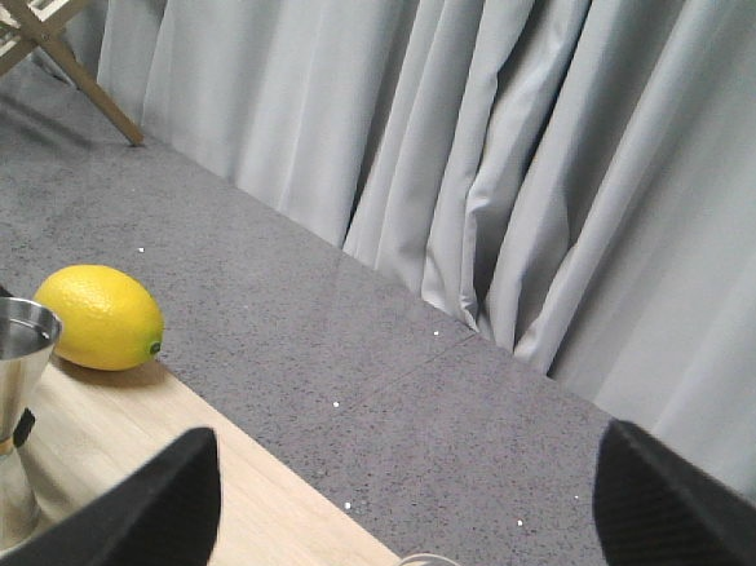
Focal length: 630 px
When the lemon is dragged toward the photo's centre, which side of it leads, left or right?
a: right b: left
a
If arms enter from the left and right edges of the photo and the nearer arm always does the grasp, should the left arm take the jigger?
a: no b: yes
b
In a left-to-right mirrored copy of this picture, which half holds the jigger: left or right?
a: left b: right
b
Would a small move of the gripper to the camera's right take it farther from the lemon?
a: yes b: no
a
